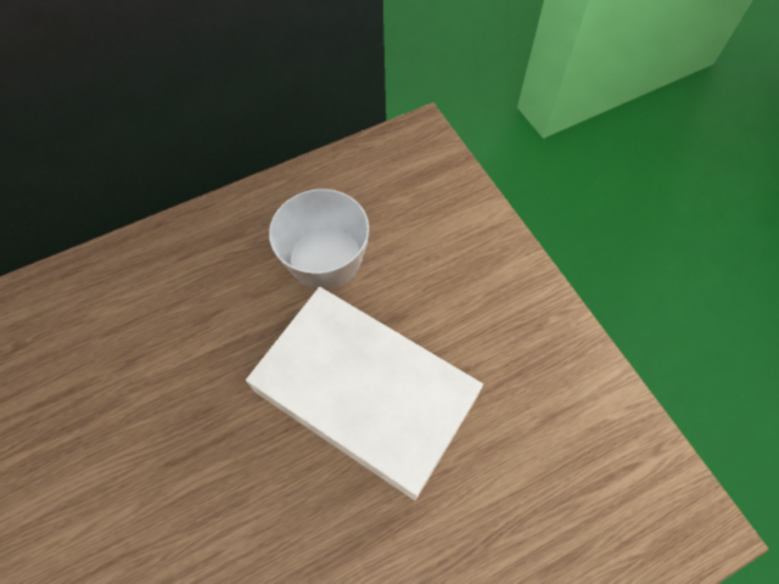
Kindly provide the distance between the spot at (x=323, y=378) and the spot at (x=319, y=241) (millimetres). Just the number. 192
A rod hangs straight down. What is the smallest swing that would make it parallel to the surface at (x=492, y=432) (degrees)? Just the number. 90
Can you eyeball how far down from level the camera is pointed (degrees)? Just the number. 63
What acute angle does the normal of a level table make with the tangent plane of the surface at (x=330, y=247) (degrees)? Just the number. 90
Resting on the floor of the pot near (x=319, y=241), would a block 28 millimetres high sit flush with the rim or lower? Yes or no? Yes
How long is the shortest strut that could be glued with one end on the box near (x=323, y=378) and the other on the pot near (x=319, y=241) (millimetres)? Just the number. 8
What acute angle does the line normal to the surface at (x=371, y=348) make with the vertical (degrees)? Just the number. 0
